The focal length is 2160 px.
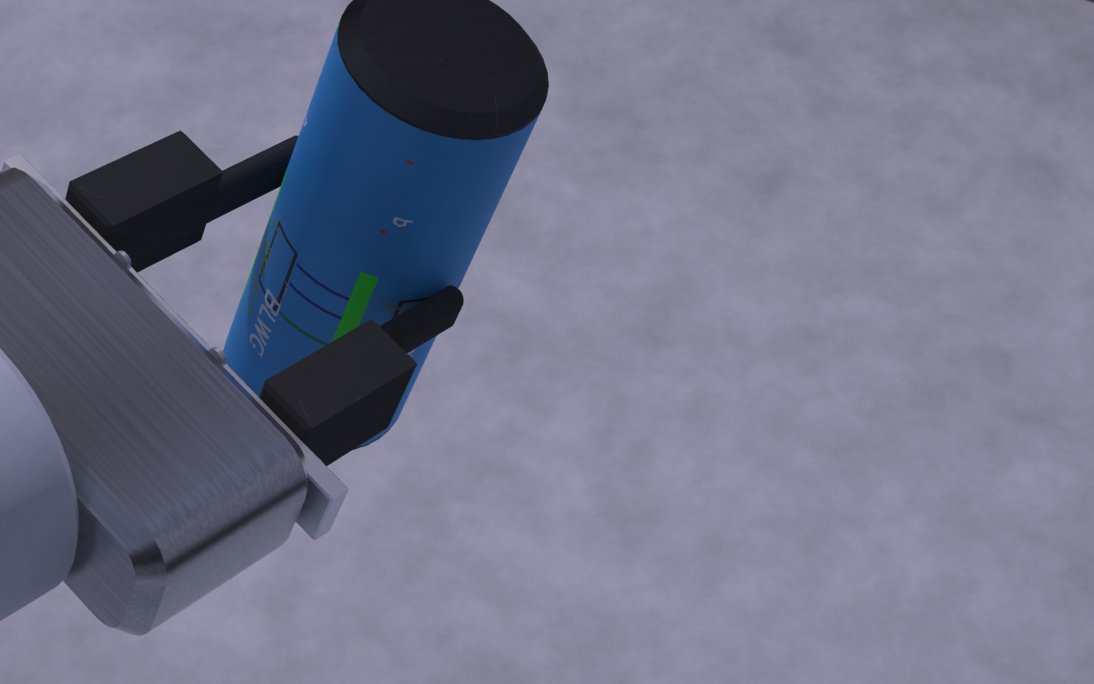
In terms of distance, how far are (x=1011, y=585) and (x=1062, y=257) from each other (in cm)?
30.8

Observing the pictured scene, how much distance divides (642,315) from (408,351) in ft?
3.387

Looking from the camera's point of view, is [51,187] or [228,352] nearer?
[51,187]

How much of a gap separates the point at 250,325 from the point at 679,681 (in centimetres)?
83.9

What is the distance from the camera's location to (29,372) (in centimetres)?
47.4

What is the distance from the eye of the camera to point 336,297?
1.795 feet

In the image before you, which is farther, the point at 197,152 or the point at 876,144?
the point at 876,144

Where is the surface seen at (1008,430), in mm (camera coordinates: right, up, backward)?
(322, -62, -1506)

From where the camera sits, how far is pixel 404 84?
1.649 feet

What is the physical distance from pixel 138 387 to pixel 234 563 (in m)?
0.045

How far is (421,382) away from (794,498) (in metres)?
0.276

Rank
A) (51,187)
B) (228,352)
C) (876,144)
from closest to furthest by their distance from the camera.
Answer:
(51,187), (228,352), (876,144)

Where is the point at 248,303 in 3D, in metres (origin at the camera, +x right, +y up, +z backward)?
(-0.080, 0.010, -0.576)

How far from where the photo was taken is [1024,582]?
4.664 feet

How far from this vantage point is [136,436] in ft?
1.552

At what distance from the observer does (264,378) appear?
0.578m

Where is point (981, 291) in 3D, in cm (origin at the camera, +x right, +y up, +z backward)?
(32.1, 3.7, -159.2)

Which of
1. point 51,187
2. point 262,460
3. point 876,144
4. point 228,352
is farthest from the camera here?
point 876,144

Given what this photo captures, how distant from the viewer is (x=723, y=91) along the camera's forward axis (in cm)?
173.4

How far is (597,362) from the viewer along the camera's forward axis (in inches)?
60.77

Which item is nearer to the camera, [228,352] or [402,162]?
[402,162]

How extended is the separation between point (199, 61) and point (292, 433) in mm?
1294

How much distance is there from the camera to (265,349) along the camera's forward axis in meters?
0.573
